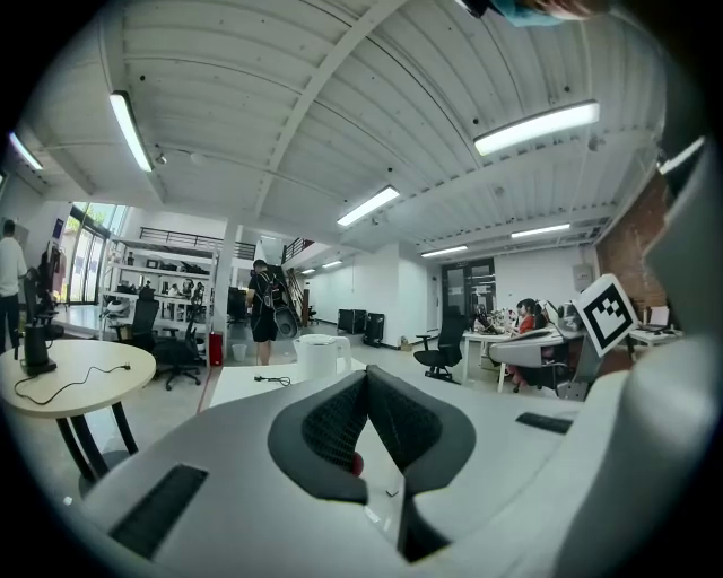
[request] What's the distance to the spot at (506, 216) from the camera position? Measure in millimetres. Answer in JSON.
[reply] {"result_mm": 2480}
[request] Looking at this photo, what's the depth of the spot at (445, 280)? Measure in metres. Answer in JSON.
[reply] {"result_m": 5.339}
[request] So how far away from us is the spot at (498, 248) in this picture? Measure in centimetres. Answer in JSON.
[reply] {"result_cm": 387.3}
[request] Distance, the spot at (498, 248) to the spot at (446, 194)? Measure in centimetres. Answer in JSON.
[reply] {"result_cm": 319.7}
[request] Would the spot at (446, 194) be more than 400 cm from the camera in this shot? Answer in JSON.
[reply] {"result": false}
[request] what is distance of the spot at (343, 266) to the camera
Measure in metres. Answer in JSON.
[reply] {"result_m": 5.584}
